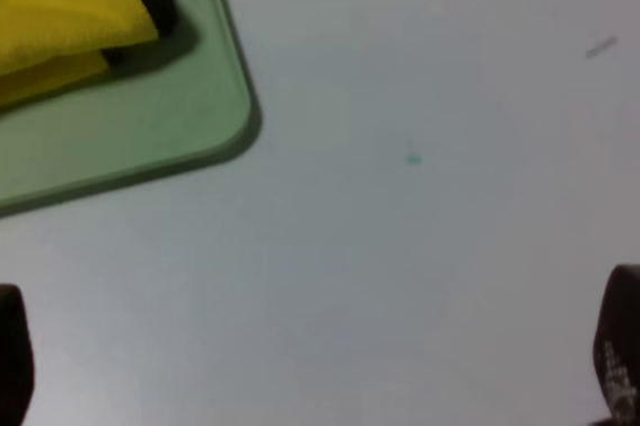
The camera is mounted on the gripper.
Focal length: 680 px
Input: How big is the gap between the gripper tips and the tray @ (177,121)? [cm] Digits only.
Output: 23.6
